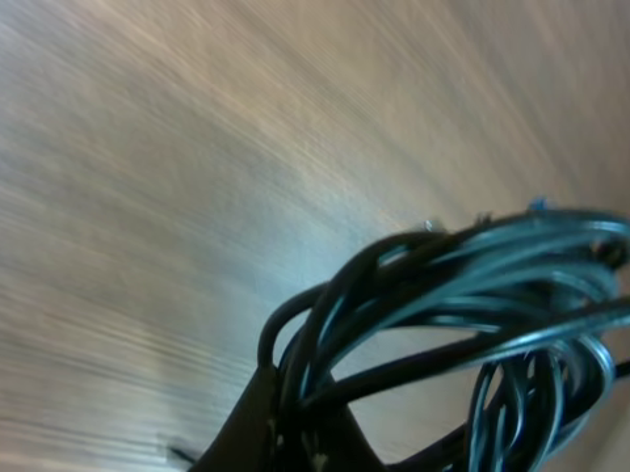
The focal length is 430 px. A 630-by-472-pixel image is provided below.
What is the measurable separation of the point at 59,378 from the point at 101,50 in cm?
17.6

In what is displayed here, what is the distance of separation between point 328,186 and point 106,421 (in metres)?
0.202

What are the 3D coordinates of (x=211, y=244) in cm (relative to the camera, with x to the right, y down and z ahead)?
(-6.2, 0.5, 25.4)

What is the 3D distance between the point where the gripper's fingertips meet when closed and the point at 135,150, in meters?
0.169

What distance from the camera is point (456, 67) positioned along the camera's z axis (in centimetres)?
31.0

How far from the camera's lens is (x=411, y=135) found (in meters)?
0.308

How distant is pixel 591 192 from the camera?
457mm

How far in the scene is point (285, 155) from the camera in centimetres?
26.1

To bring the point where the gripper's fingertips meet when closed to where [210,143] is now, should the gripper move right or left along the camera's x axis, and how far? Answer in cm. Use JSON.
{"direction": "left", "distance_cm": 5.3}

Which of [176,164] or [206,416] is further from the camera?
[206,416]

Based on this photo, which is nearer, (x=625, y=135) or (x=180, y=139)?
(x=180, y=139)

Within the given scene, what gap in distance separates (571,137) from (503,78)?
0.121m

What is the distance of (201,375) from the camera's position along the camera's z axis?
0.911 feet

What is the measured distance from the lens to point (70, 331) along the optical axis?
0.226m

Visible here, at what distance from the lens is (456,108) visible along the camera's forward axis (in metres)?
0.322

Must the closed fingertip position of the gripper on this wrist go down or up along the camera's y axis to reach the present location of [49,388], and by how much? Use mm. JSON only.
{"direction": "down", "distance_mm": 51}

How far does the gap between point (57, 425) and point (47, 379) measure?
0.032m

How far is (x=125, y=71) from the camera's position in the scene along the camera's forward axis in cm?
20.3

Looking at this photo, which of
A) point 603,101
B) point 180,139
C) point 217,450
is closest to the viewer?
point 217,450

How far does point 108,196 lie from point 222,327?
0.110 metres

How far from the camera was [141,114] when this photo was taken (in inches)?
8.36

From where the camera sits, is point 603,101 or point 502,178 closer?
point 502,178

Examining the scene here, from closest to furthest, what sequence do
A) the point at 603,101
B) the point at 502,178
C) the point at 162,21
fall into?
the point at 162,21, the point at 502,178, the point at 603,101

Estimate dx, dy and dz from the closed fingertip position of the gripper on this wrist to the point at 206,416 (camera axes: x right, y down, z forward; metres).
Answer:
(-0.070, 0.091, 0.194)

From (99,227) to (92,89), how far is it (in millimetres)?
69

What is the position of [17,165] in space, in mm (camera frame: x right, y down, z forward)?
(-139, -33, 191)

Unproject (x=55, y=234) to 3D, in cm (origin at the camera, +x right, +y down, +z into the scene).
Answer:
(-13.1, -0.1, 20.8)
